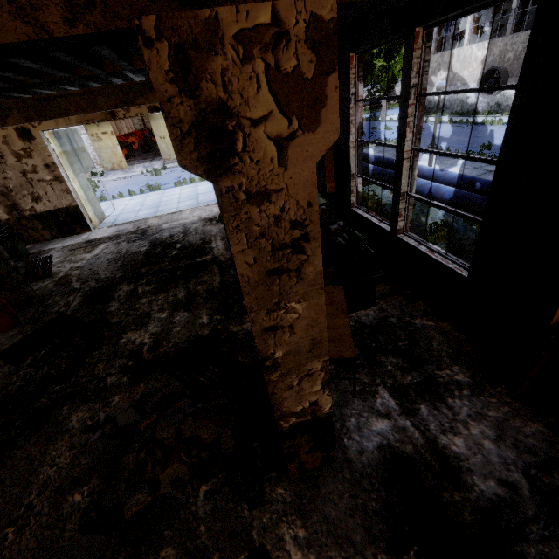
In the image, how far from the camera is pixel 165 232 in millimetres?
10672

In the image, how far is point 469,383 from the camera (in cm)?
383

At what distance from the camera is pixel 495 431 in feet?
10.8

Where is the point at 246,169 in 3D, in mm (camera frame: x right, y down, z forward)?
(-166, -556, 1419)

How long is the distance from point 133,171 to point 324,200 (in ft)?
85.8

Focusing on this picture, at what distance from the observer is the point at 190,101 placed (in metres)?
1.22

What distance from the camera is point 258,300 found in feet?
6.02

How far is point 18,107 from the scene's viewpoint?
5492 millimetres

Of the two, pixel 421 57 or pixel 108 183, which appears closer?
pixel 421 57

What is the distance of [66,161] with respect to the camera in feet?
37.1

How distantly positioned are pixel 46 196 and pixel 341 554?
14.2m

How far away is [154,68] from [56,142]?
13.5 m

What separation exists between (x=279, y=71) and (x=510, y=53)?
31968 millimetres

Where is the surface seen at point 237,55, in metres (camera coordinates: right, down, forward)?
(-0.18, -0.95, 1.18)

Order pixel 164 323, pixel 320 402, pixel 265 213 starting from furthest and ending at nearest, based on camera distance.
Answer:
pixel 164 323, pixel 320 402, pixel 265 213

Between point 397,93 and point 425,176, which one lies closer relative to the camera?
point 425,176

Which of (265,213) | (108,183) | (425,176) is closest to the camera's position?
(265,213)

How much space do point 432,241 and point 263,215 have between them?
7.00 meters

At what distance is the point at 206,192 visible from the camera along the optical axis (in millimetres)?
15547

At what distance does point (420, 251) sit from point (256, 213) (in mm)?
4397

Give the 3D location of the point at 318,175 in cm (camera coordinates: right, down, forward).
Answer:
(123, -330, 884)

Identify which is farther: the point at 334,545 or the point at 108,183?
the point at 108,183

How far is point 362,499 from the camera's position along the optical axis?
115 inches
